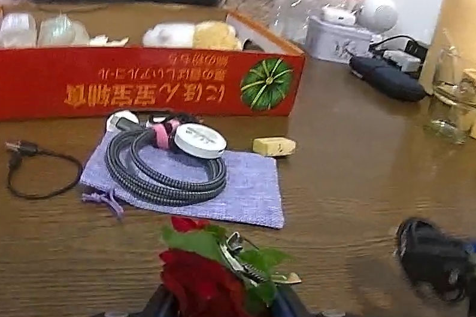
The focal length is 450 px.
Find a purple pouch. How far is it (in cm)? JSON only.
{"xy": [254, 191], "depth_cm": 32.5}
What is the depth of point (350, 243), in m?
0.300
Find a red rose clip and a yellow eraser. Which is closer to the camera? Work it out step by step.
Red rose clip: at (215, 302), depth ≈ 12.9 cm
Yellow eraser: at (274, 146), depth ≈ 37.6 cm
Comparison: 12.9 < 37.6
Closer to the camera: red rose clip
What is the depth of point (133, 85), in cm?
39.5
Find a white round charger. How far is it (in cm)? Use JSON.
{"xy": [200, 140], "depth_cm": 33.9}
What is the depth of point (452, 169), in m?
0.437
